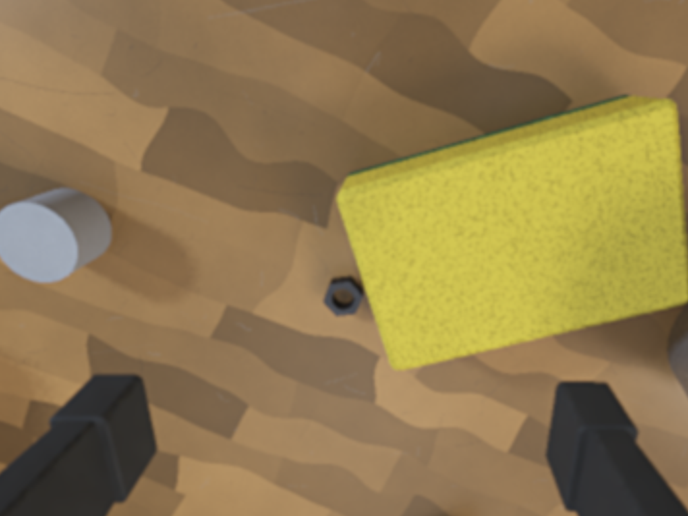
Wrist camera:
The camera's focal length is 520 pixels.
Operator: Depth estimate for the spot at pixel column 261, row 62, please. Round it. Don't use digits.
Robot: seventeen centimetres
Operator: which one closer to camera, the nut @ column 343, row 306 or the sponge @ column 522, row 230?
Robot: the sponge
Operator: From this vantage point, how far off is the cap @ column 51, row 234? Round it. Don't use digits.
Robot: eighteen centimetres
Operator: How far away from the viewer does the spot at pixel column 486, row 468 sit? Round it. Don't use digits.
Robot: twenty-two centimetres
Operator: Answer this for the image: the spot at pixel column 325, row 190 closer to the camera than the spot at pixel column 650, row 113? Answer yes or no.
Robot: no
Operator: Estimate depth: the spot at pixel column 205, row 28. Round it. Don't use digits.
Robot: seventeen centimetres
